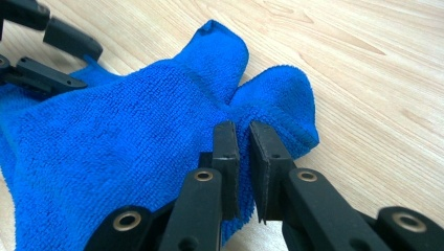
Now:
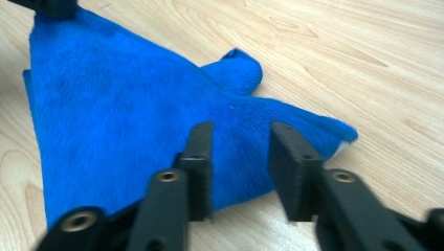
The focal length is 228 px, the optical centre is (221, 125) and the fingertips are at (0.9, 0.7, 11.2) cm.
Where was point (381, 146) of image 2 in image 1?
[378, 138]
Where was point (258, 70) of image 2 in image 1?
[244, 49]
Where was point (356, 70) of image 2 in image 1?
[353, 58]
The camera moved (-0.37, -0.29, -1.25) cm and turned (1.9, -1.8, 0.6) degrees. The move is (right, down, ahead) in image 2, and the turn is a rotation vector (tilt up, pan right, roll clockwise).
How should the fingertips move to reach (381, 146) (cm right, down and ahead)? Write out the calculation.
Same point in image 1: (378, 138)
Lens distortion: small
Without the rotation = (378, 138) rotated by (-1.9, 1.8, -0.6) degrees = (389, 144)
Disparity in x = 389 - 381 = 8 px, too small to triangulate
Estimated depth ≈ 16.5 cm
Right of the camera = (x - centre x) * depth / focal length = (381 - 221) * 16.5 / 228 = 11.6 cm
Down from the camera = (y - centre y) * depth / focal length = (146 - 125) * 16.5 / 228 = 1.5 cm
From the fingertips = (right, down, depth) - fingertips = (11.6, 1.5, 16.5) - (0.9, 0.7, 11.2) = (10.7, 0.8, 5.3) cm
If I closed now, would that point be between the fingertips? no
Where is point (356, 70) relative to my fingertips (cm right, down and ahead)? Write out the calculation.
Same point in image 1: (353, 58)
Lens distortion: small
Without the rotation = (353, 58) rotated by (-1.9, 1.8, -0.6) degrees = (361, 64)
Disparity in y = 64 - 70 = -6 px, too small to triangulate
Estimated depth ≈ 21.0 cm
Right of the camera = (x - centre x) * depth / focal length = (356 - 221) * 21.0 / 228 = 12.4 cm
Down from the camera = (y - centre y) * depth / focal length = (70 - 125) * 21.0 / 228 = -5.1 cm
From the fingertips = (right, down, depth) - fingertips = (12.4, -5.1, 21.0) - (0.9, 0.7, 11.2) = (11.5, -5.8, 9.8) cm
If I closed now, would that point be between the fingertips? no
